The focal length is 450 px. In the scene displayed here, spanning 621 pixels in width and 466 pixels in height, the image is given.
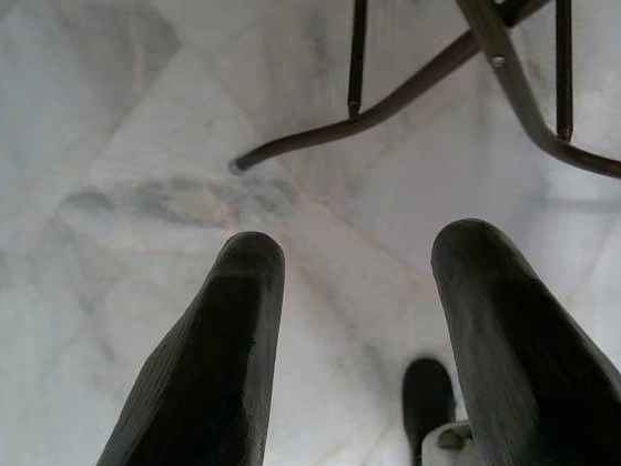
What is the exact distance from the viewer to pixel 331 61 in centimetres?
70.0

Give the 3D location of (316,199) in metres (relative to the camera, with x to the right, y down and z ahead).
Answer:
(0.010, -0.050, 0.671)

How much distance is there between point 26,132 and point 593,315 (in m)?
0.966

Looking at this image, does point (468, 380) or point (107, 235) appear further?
point (107, 235)

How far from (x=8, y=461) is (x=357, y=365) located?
21.71 inches

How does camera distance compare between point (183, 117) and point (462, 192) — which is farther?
point (183, 117)

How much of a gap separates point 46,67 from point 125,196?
343mm

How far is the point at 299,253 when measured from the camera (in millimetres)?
665

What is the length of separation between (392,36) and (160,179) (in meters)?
0.424

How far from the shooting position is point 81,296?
0.719 m

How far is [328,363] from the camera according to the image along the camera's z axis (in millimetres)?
637

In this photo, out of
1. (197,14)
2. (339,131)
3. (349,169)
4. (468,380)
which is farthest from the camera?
(197,14)

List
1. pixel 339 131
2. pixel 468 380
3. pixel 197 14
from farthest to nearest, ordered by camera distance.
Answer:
pixel 197 14 → pixel 339 131 → pixel 468 380

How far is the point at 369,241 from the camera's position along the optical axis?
65.0cm

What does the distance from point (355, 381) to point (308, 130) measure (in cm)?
37.2

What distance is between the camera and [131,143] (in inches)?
29.58

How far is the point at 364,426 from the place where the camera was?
2.029 ft

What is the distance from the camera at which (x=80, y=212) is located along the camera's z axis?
2.449 feet

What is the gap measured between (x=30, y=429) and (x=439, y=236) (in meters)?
0.809

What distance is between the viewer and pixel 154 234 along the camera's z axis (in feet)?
2.330

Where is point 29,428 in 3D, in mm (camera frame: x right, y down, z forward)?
(-427, 298, 706)

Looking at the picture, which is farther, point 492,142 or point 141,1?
point 141,1

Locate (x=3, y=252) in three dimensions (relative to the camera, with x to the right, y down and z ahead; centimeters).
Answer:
(-50.3, 3.2, 76.3)
